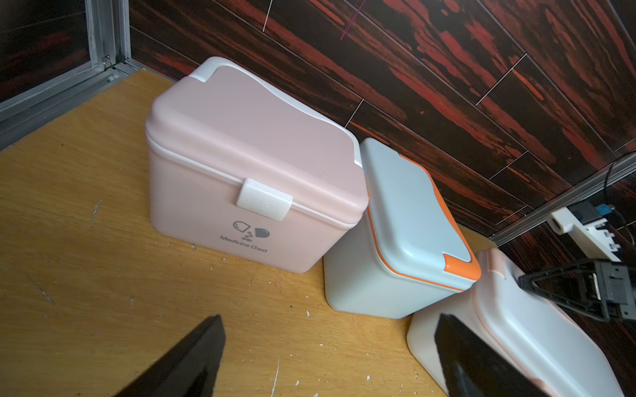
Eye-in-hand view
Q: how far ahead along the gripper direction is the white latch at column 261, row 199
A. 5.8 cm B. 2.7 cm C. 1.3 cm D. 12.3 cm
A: D
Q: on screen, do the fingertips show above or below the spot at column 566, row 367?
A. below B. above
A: B
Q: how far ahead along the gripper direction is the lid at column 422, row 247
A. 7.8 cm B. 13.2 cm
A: B
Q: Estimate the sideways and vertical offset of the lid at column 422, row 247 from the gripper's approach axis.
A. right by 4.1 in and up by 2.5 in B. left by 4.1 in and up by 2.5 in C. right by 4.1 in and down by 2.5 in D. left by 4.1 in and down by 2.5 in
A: C
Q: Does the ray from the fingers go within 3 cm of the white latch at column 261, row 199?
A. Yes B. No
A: B
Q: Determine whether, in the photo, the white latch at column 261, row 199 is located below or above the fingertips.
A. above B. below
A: A
